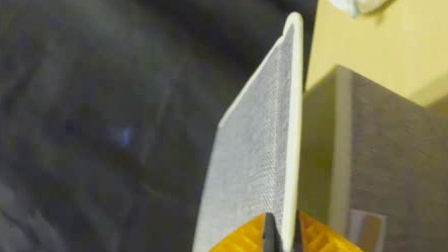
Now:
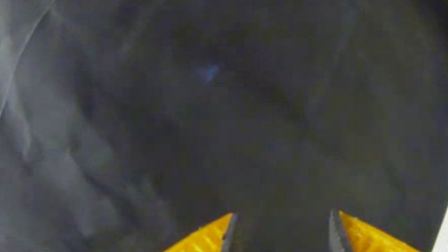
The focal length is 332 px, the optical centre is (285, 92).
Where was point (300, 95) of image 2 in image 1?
[134, 150]
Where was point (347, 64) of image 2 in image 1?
[168, 122]
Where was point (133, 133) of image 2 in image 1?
[25, 184]
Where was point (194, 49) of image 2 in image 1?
[56, 122]
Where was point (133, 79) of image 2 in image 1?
[20, 146]
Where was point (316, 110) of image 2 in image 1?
[148, 160]
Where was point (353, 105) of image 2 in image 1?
[177, 153]
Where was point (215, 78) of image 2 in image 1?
[73, 142]
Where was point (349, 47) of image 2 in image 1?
[168, 109]
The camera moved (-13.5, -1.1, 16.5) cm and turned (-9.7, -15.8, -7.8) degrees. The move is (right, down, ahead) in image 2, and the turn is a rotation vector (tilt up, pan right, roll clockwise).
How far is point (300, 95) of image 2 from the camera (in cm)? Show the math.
Match in image 1: (134, 150)
Lens distortion: too large to triangulate
Estimated depth ≈ 43.2 cm
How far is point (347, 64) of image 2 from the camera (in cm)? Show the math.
Match in image 1: (168, 122)
Lens distortion: too large to triangulate
Estimated depth ≈ 45.6 cm
